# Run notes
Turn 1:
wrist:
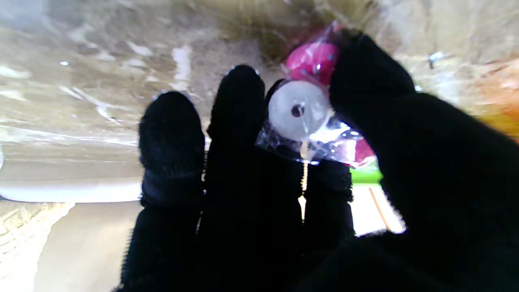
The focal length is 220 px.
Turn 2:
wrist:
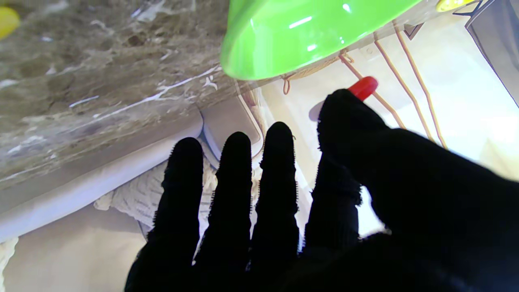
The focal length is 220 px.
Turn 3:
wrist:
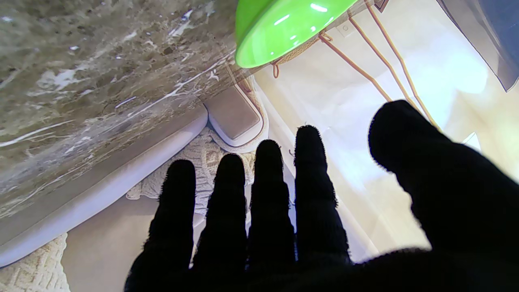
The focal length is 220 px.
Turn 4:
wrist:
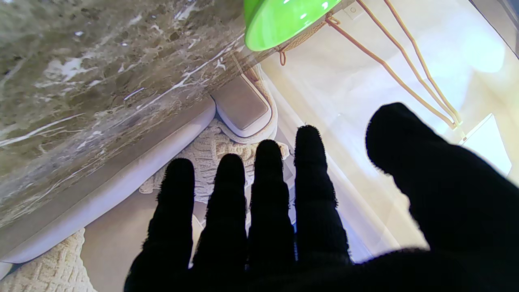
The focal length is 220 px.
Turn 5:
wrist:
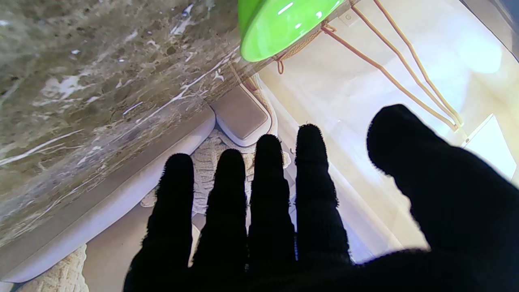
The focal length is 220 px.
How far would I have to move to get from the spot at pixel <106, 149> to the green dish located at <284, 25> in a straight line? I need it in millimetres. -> 301 millimetres
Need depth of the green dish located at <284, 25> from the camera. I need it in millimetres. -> 211 millimetres
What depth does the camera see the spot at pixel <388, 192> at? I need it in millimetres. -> 461 millimetres
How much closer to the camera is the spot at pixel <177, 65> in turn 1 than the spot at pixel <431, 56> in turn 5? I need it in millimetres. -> 496 millimetres
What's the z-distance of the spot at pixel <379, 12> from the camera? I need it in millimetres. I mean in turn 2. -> 161 millimetres
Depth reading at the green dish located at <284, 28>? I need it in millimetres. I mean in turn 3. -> 218 millimetres
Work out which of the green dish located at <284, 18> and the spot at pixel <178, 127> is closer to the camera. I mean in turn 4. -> the green dish located at <284, 18>
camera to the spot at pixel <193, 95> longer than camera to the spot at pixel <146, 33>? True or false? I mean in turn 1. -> true
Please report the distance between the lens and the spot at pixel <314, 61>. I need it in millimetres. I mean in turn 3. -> 550 millimetres
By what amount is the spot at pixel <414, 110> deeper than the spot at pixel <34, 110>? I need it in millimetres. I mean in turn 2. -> 341 millimetres
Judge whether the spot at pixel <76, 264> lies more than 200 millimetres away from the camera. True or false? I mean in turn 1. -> true
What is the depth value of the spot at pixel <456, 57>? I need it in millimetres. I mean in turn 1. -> 85 millimetres
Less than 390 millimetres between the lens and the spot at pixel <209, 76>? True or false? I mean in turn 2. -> true
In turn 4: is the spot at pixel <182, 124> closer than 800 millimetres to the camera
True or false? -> true
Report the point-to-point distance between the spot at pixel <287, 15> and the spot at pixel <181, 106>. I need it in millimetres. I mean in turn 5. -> 233 millimetres
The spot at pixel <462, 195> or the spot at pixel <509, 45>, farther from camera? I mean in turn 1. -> the spot at pixel <509, 45>
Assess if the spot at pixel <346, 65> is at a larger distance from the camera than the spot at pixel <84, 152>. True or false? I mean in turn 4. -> true
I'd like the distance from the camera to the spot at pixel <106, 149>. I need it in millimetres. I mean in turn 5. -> 325 millimetres
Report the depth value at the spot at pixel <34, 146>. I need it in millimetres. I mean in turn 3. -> 233 millimetres
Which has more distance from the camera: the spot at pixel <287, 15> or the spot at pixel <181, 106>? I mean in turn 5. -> the spot at pixel <181, 106>
